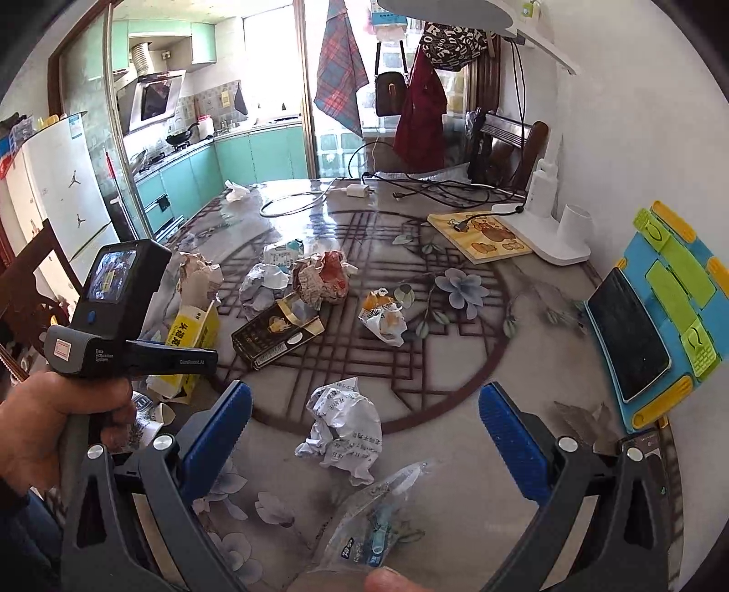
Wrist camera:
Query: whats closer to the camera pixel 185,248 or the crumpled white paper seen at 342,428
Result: The crumpled white paper seen at 342,428 is nearer the lens.
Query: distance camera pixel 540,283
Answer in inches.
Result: Estimated at 13.9in.
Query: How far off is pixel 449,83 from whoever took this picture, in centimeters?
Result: Roughly 84.4cm.
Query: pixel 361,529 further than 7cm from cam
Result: Yes
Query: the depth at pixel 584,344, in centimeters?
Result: It's about 26.7cm away.
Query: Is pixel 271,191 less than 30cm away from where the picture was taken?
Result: No
